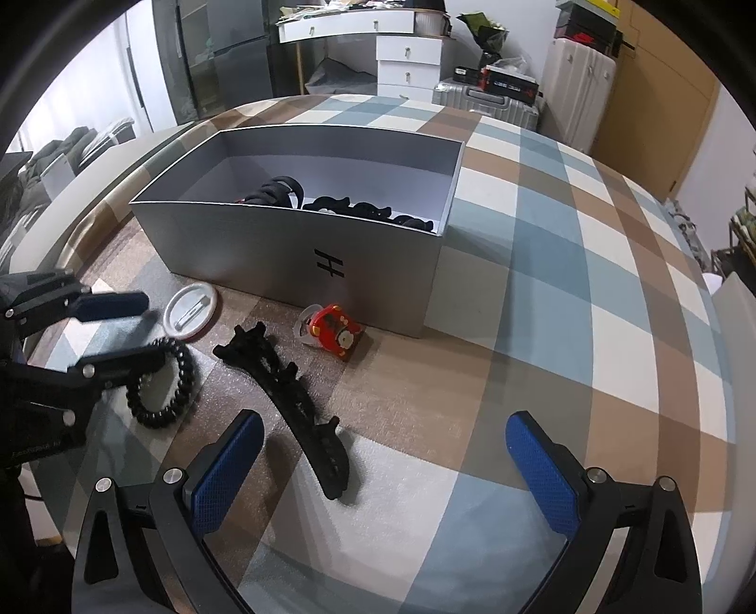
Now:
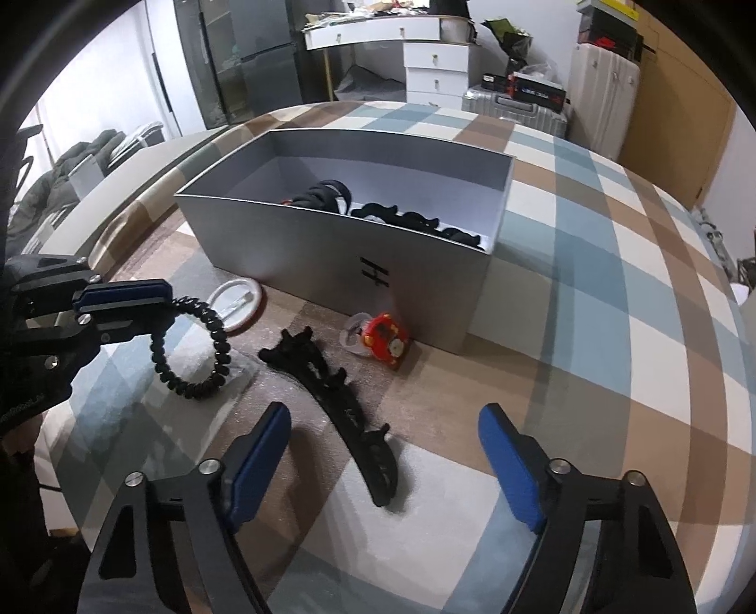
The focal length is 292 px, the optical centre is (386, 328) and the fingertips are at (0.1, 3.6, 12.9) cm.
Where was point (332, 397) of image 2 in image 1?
[283, 391]
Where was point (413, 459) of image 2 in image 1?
[364, 451]
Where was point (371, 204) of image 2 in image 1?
[322, 198]
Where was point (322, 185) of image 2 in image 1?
[274, 182]
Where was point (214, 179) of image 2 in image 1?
[167, 184]
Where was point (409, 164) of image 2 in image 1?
[364, 156]
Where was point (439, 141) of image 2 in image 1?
[398, 132]
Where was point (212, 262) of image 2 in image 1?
[168, 268]
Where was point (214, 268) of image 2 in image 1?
[170, 274]
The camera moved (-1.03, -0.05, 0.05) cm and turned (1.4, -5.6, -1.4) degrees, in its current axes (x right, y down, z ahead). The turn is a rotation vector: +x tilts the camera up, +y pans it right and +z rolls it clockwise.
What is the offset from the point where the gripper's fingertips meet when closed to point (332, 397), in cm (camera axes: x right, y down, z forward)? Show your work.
In image 1: (283, 391)
Lens distortion: too large to triangulate
Depth ≈ 12.0 cm
Right of the camera = (x - centre x) * depth / focal length = (332 - 386) * 12.0 / 292 = -2.2 cm
Down from the camera = (y - centre y) * depth / focal length = (397 - 328) * 12.0 / 292 = 2.8 cm
From the fingertips = (right, down, depth) - fingertips = (-2.2, 2.8, 12.0) - (0.1, 3.6, 12.9) = (-2.3, -0.8, -0.9) cm
Would closing now pinch that exact spot? maybe
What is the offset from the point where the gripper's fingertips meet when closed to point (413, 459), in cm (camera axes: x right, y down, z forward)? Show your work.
In image 1: (364, 451)
Lens distortion: too large to triangulate
Depth ≈ 11.2 cm
Right of the camera ≈ 1.1 cm
Down from the camera ≈ 5.4 cm
From the fingertips = (right, down, depth) - fingertips = (1.1, 5.4, 11.2) - (0.1, 3.6, 12.9) = (1.0, 1.8, -1.7) cm
Would closing now pinch that exact spot? maybe
